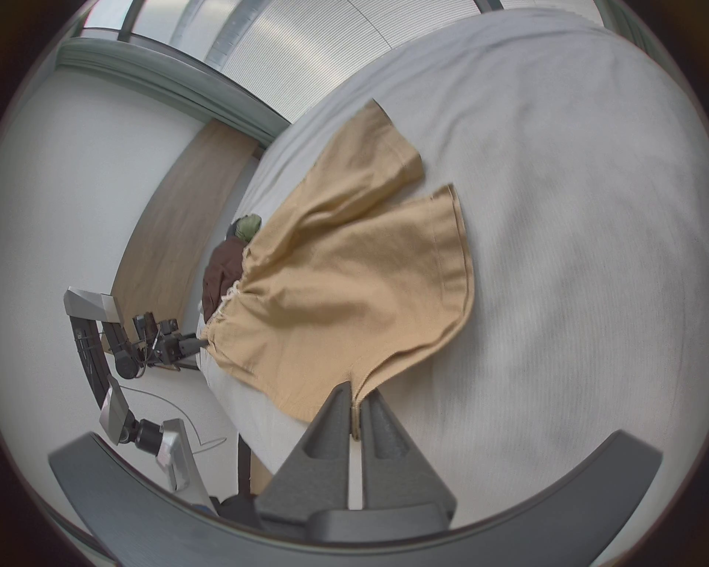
(1) Please tell me whether point (x=283, y=308) or point (x=323, y=387) is farther from the camera.
A) point (x=323, y=387)
B) point (x=283, y=308)
Solution: B)
(2) Of the two, point (x=277, y=235) and point (x=225, y=147), which one is farther back?
A) point (x=277, y=235)
B) point (x=225, y=147)
Solution: B)
(3) Work out how far point (x=315, y=313) is from the camera's viewpoint.
A) 12.1 cm
B) 7.1 cm
C) 20.6 cm
Solution: C)
